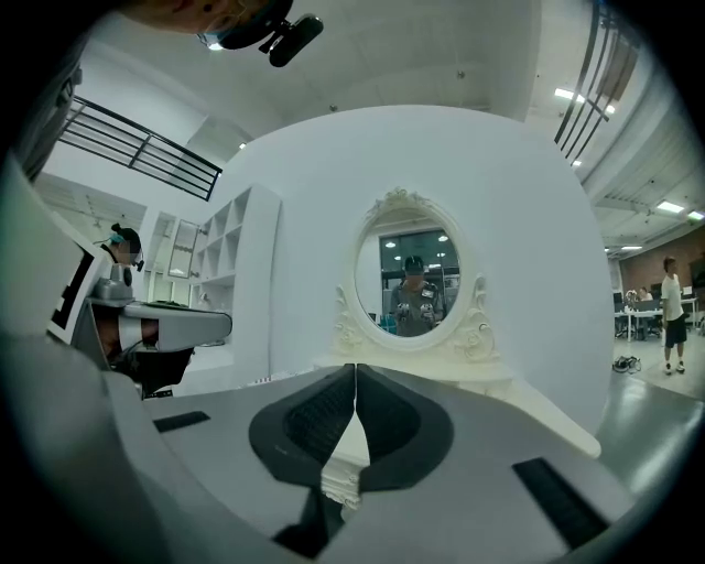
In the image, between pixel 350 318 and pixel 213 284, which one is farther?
pixel 213 284

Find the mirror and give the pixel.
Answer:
[414,283]

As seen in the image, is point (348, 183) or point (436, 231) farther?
point (348, 183)

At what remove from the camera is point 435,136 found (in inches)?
27.63

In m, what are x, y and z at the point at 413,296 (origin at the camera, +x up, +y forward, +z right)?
(-0.062, 0.668, 0.245)

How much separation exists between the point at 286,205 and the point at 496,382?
1.465 m

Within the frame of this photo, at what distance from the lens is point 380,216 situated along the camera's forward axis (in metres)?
0.764

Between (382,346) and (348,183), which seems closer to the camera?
(382,346)

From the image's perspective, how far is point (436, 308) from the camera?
0.621 m

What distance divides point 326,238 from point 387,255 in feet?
1.145

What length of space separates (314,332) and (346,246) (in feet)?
1.533

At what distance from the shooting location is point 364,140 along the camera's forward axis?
899 millimetres

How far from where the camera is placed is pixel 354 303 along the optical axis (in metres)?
0.721

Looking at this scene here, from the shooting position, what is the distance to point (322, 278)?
2.795 feet

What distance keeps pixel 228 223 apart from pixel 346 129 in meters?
1.137

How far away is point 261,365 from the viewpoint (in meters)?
0.893

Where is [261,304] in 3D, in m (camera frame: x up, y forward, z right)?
(-0.141, 0.955, -0.582)

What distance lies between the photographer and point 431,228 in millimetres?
676
